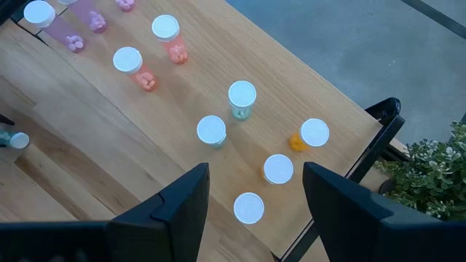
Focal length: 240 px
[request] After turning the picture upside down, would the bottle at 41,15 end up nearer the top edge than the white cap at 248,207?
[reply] no
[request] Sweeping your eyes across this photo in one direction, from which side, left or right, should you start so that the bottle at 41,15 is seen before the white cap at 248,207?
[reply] left
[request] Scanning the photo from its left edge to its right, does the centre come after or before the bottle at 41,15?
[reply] after
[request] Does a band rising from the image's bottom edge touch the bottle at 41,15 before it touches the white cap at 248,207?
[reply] no
